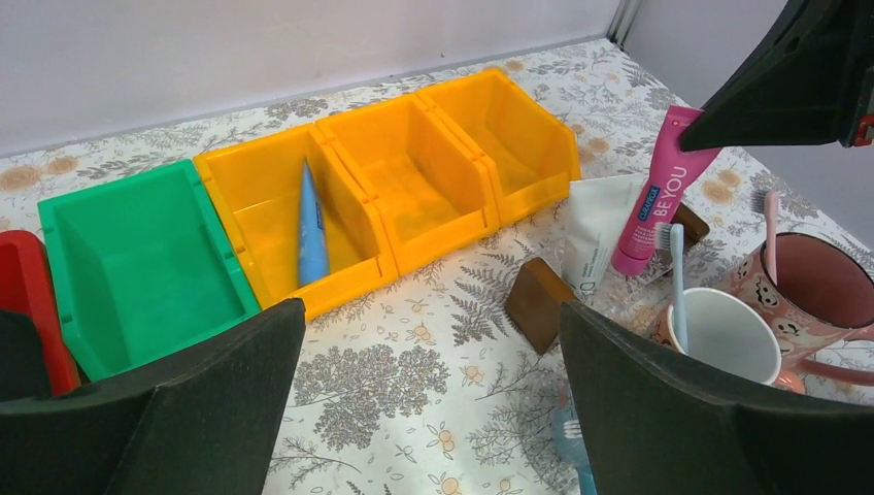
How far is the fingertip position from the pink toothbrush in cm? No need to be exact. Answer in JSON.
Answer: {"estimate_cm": 31}
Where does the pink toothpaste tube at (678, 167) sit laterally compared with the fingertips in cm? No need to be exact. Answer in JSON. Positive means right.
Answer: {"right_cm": 17}
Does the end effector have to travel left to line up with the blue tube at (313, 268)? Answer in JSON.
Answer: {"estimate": true}
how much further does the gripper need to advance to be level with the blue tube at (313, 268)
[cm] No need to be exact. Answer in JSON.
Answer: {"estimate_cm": 17}
